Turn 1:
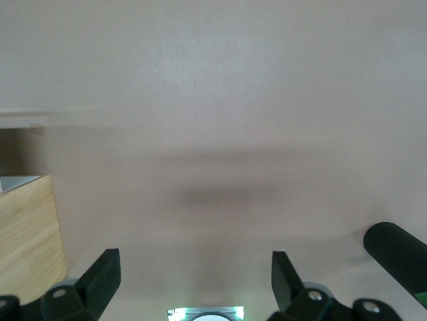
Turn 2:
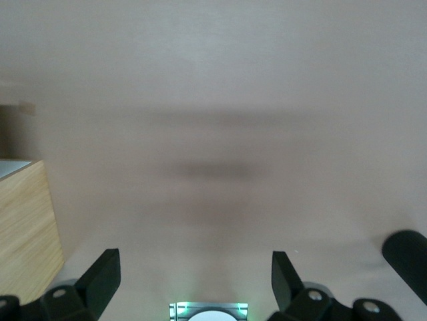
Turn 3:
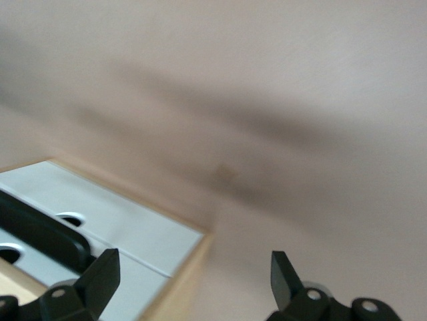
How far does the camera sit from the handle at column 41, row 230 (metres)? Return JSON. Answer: {"result_m": 0.292}
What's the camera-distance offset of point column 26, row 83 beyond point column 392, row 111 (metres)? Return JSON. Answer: {"result_m": 0.177}
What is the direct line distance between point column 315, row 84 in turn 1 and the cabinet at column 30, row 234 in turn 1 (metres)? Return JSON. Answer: {"result_m": 0.659}
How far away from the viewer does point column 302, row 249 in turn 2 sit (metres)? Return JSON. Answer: {"result_m": 0.585}
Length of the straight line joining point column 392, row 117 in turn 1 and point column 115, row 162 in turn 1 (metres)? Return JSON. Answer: {"result_m": 0.615}
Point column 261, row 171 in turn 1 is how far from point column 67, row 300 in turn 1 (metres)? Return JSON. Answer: {"result_m": 0.507}
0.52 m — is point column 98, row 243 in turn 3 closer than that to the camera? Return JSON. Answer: {"result": true}
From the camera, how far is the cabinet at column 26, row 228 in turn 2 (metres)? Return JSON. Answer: {"result_m": 0.470}
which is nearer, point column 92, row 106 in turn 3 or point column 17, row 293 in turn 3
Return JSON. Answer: {"result": "point column 17, row 293 in turn 3"}
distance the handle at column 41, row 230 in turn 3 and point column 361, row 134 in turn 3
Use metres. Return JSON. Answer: {"result_m": 0.382}
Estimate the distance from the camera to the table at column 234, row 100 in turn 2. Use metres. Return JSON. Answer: {"result_m": 0.470}
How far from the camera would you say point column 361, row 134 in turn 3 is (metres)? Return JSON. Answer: {"result_m": 0.294}
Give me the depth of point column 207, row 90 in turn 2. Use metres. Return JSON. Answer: {"result_m": 0.464}
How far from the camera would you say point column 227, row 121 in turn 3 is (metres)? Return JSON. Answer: {"result_m": 0.345}
